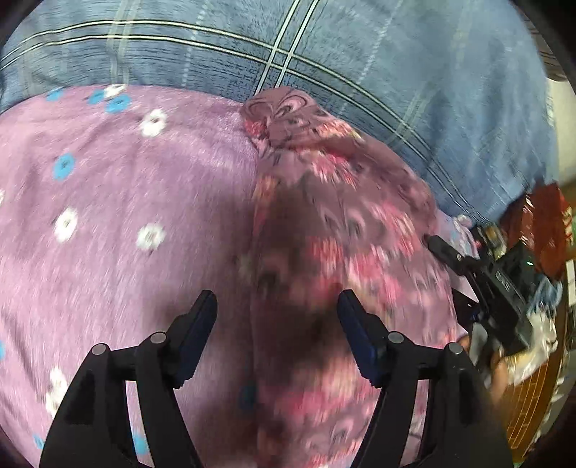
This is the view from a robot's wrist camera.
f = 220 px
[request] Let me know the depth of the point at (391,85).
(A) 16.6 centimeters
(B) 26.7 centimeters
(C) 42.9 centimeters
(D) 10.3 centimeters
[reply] (A) 16.6 centimeters
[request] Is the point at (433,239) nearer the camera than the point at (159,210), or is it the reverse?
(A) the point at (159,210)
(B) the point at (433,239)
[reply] (A) the point at (159,210)
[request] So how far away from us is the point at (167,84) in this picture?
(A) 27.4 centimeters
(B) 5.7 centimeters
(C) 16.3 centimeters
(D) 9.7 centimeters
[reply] (C) 16.3 centimeters
